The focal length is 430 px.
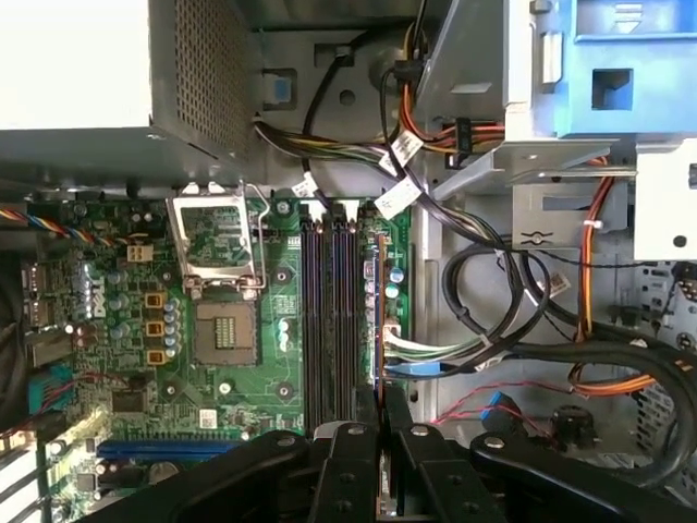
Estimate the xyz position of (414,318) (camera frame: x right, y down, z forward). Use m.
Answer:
(0.043, 0.035, 0.285)

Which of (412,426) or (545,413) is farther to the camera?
(545,413)

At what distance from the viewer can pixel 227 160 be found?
0.20 metres

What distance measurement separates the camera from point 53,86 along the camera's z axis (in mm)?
130

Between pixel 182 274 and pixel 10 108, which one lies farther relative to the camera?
pixel 182 274

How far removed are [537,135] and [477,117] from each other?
147 mm

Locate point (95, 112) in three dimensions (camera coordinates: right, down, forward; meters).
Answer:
(-0.077, -0.047, 0.130)

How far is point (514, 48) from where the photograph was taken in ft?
0.39

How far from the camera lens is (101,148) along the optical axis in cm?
16.0

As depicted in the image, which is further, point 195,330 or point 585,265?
point 195,330

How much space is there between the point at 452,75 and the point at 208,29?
107 millimetres

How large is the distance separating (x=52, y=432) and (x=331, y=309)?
0.20 meters

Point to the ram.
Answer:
(378, 328)

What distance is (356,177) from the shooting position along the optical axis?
279mm

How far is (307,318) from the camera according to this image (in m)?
0.27

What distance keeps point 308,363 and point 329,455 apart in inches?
6.88

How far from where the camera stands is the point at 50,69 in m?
0.13

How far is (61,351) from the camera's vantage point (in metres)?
0.27

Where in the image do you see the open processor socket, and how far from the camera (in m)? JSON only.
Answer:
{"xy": [223, 328], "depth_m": 0.278}
